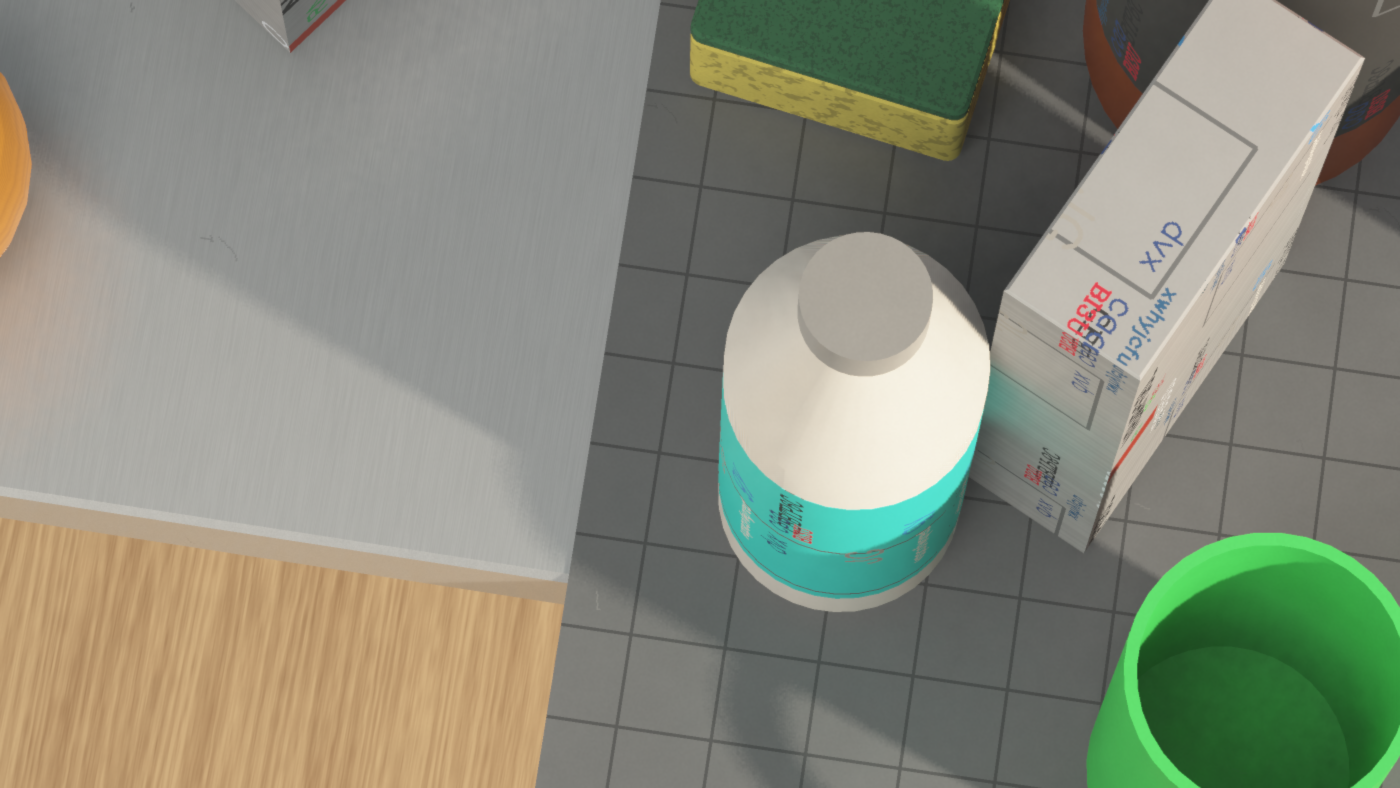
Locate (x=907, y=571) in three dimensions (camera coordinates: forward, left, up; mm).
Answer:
(1339, -52, -44)

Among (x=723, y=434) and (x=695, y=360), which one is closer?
(x=723, y=434)

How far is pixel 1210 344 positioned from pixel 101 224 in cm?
28.9

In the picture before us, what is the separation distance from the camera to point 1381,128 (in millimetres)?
1380

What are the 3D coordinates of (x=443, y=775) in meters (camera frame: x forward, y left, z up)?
(2.118, 0.101, -0.150)

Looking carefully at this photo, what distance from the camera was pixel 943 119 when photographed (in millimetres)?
1363

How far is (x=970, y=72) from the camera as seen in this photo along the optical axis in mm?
1359

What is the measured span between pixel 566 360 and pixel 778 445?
15.1 centimetres

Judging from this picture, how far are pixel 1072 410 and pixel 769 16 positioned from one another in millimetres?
158

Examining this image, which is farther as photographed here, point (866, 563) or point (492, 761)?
point (492, 761)

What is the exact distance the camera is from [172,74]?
1.40m

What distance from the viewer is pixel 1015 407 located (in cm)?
129.0

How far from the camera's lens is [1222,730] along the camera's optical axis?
53.21 inches

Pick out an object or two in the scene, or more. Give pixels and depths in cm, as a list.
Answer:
- bottle (849,420): 122.5 cm

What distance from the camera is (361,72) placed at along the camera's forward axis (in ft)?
4.60

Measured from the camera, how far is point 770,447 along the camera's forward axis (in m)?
1.24

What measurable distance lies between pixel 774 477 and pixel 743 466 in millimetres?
21

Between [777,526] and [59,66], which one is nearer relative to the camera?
[777,526]
